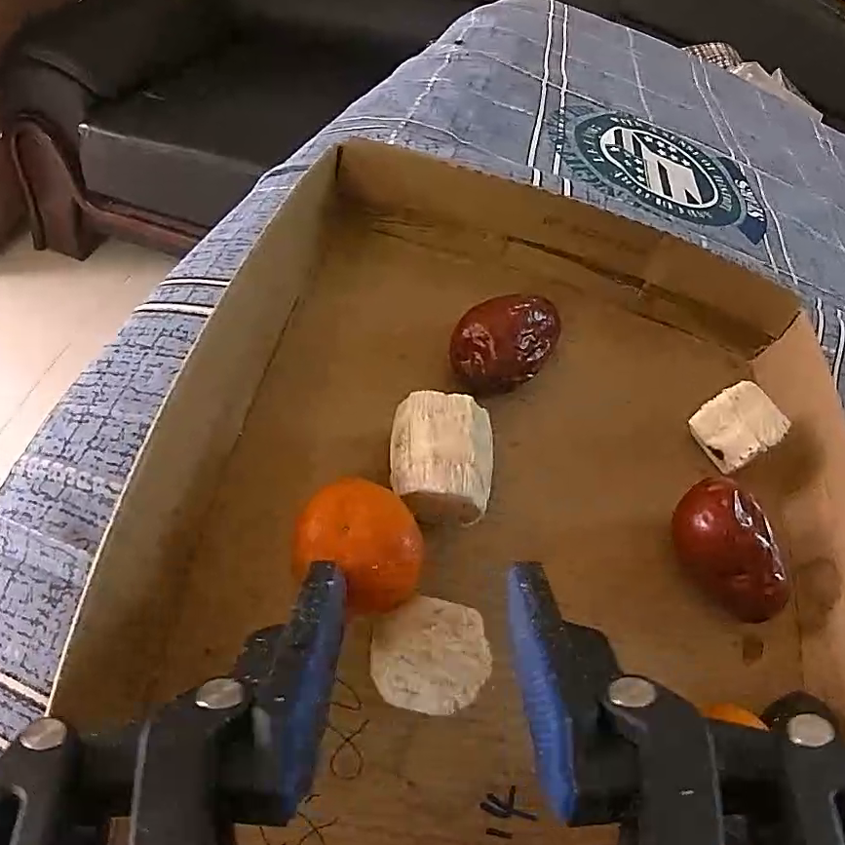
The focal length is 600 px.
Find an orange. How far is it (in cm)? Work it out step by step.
Location: (356, 539)
Endpoints: (303, 509), (420, 579)
Apparent span = √((420 - 303)² + (579 - 509)²) = 136 px
Actual span ≈ 3.1 cm
Depth = focal length × actual span / apparent span = 600 × 3.1 / 136 = 13.7 cm
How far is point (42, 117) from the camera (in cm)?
93.0
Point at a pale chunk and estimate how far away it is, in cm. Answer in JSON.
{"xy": [430, 655], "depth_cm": 12.6}
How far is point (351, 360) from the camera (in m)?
0.190
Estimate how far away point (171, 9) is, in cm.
100.8
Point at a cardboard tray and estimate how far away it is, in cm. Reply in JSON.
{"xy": [275, 311], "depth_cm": 18.1}
